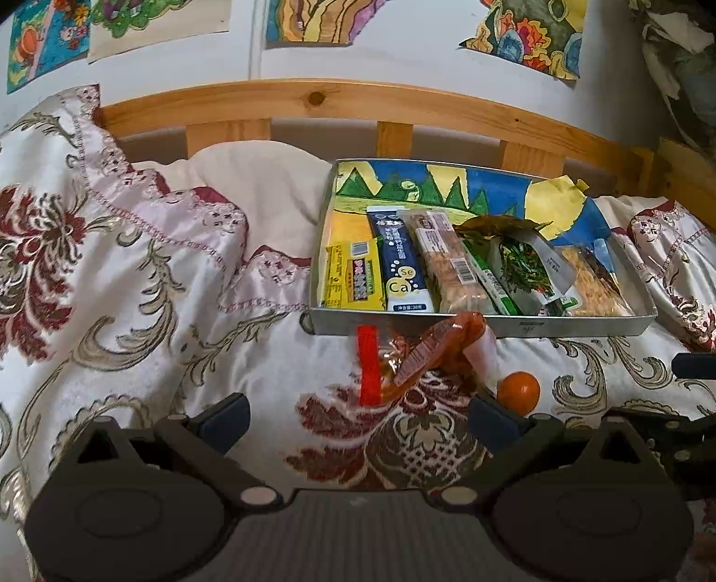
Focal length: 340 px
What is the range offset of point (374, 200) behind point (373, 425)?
~209mm
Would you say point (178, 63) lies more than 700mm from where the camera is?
no
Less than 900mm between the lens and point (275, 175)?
yes
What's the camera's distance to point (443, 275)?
~286mm
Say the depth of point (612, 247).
~335mm
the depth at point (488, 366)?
~209mm
